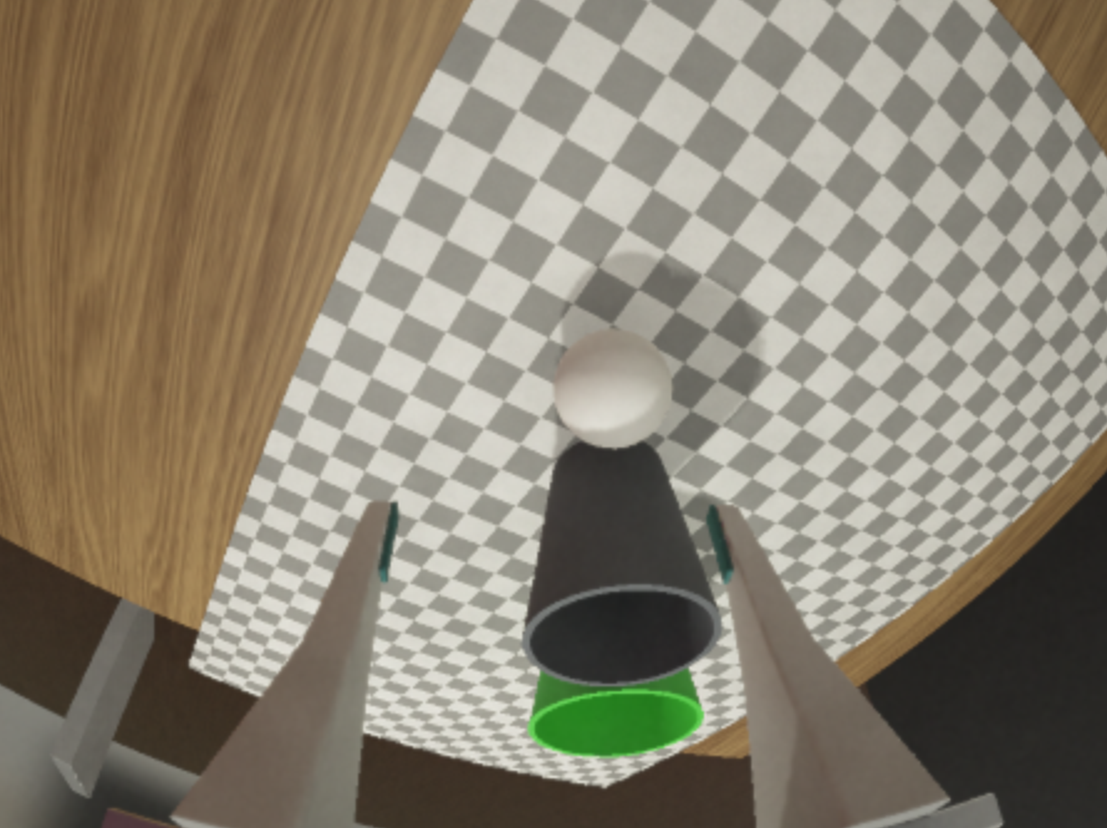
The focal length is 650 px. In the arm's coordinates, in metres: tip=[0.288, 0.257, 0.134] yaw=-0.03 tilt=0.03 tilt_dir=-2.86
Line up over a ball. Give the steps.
Ball: at (613, 389)
Where the gripper would land: (549, 258)
Gap right in the image ≈ 0.022 m
Gap up in the image ≈ -0.027 m
Image right, in the arm's axes = (cos(yaw), sin(yaw)) = (cos(-0.03), sin(-0.03)) = (1.000, -0.030)
Image up, in the arm's axes = (-sin(yaw), cos(yaw)) = (0.030, 1.000)
Move = gap right × image right + gap up × image up = 0.022 × (1.000, -0.030) + (-0.027) × (0.030, 1.000) = (0.021, -0.028) m
New position = tip + move = (0.288, 0.257) + (0.021, -0.028) = (0.309, 0.229) m
Distance to move = √(0.021² + (-0.028)²) = 0.035 m
Lined up before the move (within 0.02 m)? 0.035 ≥ 0.02, so no
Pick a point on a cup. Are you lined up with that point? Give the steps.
Cup: at (615, 548)
Where the gripper would land: (549, 258)
Gap right in the image ≈ 0.026 m
Gap up in the image ≈ -0.072 m
Image right, in the arm's axes = (cos(yaw), sin(yaw)) = (cos(-0.03), sin(-0.03)) = (1.000, -0.030)
Image up, in the arm's axes = (-sin(yaw), cos(yaw)) = (0.030, 1.000)
Move = gap right × image right + gap up × image up = 0.026 × (1.000, -0.030) + (-0.072) × (0.030, 1.000) = (0.024, -0.073) m
New position = tip + move = (0.288, 0.257) + (0.024, -0.073) = (0.312, 0.184) m
Distance to move = √(0.024² + (-0.073)²) = 0.077 m
Lined up (within 0.02 m)? 0.077 ≥ 0.02, so no
